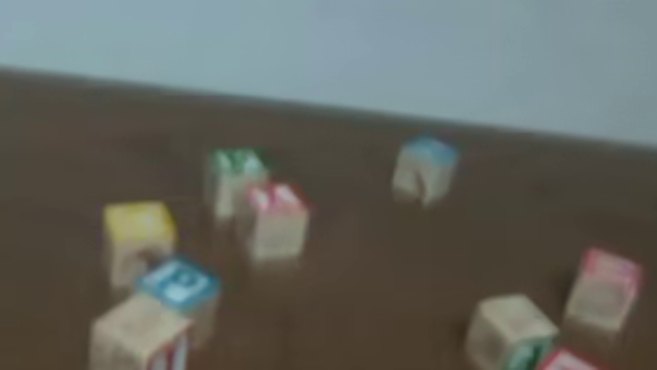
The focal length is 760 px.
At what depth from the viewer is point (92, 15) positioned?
1.883 feet

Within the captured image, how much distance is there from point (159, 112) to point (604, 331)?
341 millimetres

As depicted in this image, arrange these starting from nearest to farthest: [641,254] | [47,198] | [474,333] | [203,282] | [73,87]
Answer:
[203,282], [474,333], [47,198], [641,254], [73,87]

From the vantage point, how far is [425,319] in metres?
0.400

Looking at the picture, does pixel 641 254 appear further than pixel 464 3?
No

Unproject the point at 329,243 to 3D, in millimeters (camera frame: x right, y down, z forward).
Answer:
(0, 35, 448)

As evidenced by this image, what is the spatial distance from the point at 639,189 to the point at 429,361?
0.308 meters

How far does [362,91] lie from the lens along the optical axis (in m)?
0.627

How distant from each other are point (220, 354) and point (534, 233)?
9.66 inches

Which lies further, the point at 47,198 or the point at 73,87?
the point at 73,87

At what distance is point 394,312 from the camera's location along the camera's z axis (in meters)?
0.399

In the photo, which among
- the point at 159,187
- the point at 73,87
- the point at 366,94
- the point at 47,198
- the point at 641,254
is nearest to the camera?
the point at 47,198

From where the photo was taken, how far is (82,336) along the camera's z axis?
0.341 metres

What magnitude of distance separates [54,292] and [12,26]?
0.289m

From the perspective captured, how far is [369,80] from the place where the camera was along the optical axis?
62.3cm

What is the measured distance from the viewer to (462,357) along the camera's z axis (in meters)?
0.378

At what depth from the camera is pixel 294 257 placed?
42.8cm

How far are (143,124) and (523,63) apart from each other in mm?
310

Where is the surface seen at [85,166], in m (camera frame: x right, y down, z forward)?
(-0.154, -0.011, 0.476)

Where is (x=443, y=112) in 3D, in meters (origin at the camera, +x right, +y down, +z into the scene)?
(0.097, -0.060, 0.643)

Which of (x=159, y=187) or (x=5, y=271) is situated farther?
(x=159, y=187)

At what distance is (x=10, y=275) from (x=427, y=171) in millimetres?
266

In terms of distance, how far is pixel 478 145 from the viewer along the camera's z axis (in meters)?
0.614
